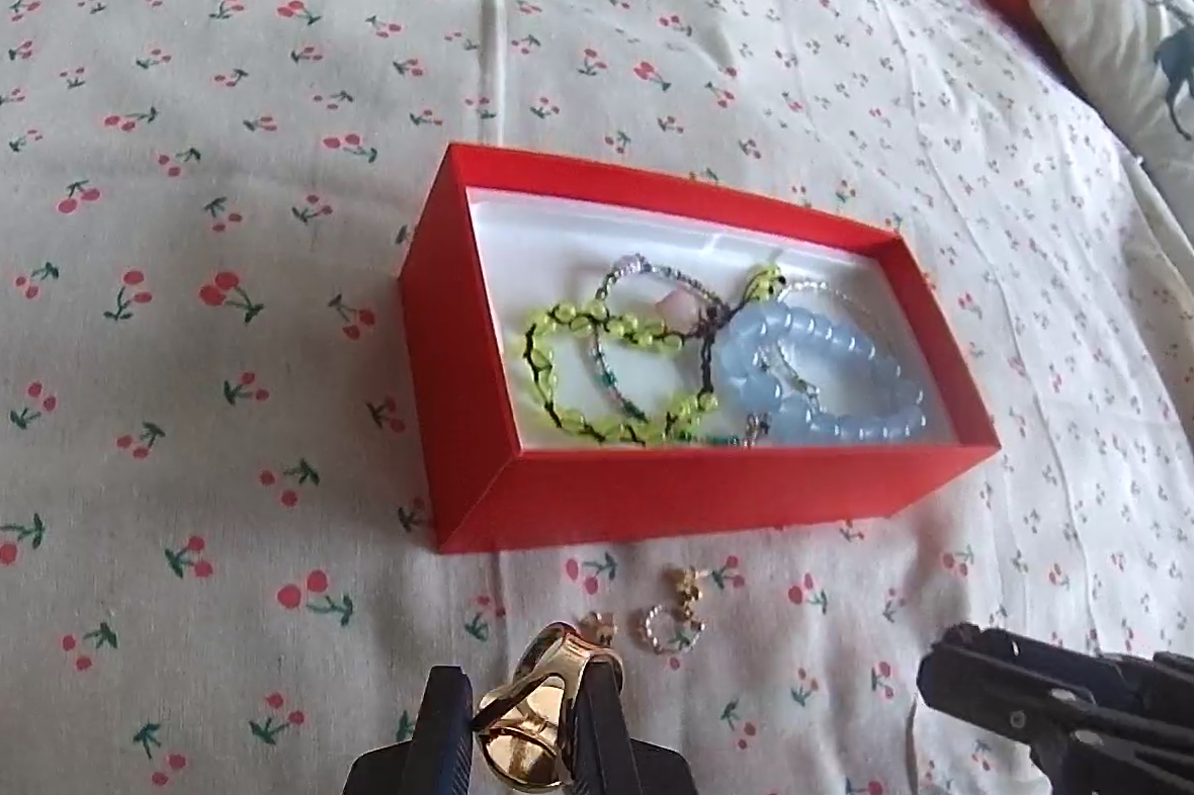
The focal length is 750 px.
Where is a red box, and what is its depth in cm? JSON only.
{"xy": [498, 494], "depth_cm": 16.4}
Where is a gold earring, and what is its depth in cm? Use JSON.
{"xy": [520, 722], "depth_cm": 12.8}
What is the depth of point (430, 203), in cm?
19.5
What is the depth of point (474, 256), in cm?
16.6
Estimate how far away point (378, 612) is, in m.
0.183
